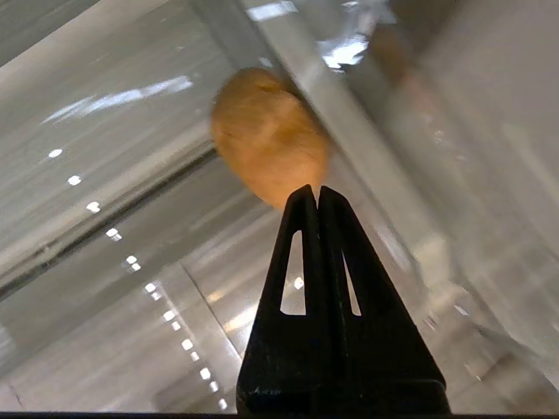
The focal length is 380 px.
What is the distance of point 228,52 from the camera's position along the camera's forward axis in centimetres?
26.9

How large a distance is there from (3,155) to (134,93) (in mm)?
102

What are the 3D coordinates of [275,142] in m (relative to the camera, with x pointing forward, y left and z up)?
(0.202, 0.003, 0.035)

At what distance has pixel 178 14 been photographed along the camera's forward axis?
0.270m

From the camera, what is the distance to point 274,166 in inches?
8.03

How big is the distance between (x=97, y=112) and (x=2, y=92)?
6.4 cm

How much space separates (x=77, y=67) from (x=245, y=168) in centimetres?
15.8

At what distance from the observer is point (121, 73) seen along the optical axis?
10.69 inches

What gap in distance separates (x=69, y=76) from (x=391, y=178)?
9.04 inches

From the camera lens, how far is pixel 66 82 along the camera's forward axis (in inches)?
10.58

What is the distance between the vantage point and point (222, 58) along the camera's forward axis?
0.272 m

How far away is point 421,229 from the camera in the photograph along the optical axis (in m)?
0.209

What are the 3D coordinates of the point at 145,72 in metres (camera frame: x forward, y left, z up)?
(0.272, 0.096, 0.097)

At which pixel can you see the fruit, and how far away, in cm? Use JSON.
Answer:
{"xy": [267, 134], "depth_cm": 20.2}

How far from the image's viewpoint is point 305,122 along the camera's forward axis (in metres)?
0.210
